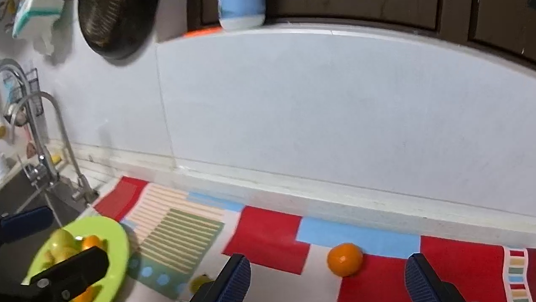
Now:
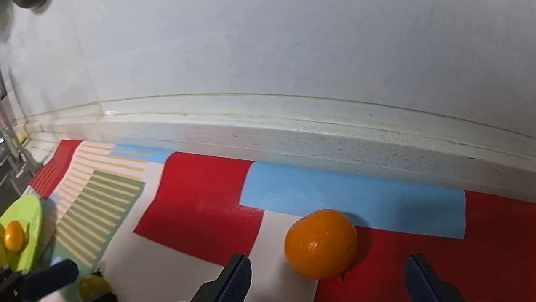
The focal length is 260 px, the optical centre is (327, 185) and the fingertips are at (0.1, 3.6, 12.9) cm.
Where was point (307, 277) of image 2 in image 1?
[338, 277]
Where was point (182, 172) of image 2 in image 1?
[254, 219]
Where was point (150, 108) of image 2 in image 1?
[224, 173]
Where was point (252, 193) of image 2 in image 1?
[303, 234]
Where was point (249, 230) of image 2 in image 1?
[301, 255]
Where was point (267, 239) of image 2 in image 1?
[312, 260]
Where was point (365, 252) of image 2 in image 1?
[367, 267]
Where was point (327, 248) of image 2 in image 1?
[350, 262]
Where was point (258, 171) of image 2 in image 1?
[306, 222]
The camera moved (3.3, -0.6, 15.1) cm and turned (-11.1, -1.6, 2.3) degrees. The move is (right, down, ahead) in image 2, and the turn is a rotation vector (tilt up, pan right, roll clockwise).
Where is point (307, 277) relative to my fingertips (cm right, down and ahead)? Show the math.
Match in image 1: (338, 277)
Lens distortion: small
Without the rotation = (338, 277) rotated by (11.1, 1.6, -2.3) degrees = (347, 223)
Disparity in y = 223 − 277 = -54 px
Pixels from centre = 223 − 185 = 38 px
Depth = (focal length × move down − pixels from centre × move ahead) ÷ disparity = (260 × (-0.6) − 38 × 15.1) ÷ (-54) = (-156 − 573.8) ÷ (-54) = -729.8 ÷ (-54) = 13.5 cm
Right of the camera ≈ -1.1 cm
Down from the camera ≈ 5.0 cm
From the fingertips = (right, down, depth) − fingertips = (-1.1, 5.0, 13.5) − (0.1, 3.6, 12.9) = (-1.2, 1.4, 0.6) cm
Is that point where the fingertips would close? maybe
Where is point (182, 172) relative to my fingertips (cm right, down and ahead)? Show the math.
Match in image 1: (254, 219)
Lens distortion: too large to triangulate
Depth by eye ≈ 19.4 cm
Right of the camera ≈ -12.1 cm
Down from the camera ≈ -1.1 cm
From the fingertips = (right, down, depth) − fingertips = (-12.1, -1.1, 19.4) − (0.1, 3.6, 12.9) = (-12.2, -4.7, 6.5) cm
Is that point where the fingertips would close? no
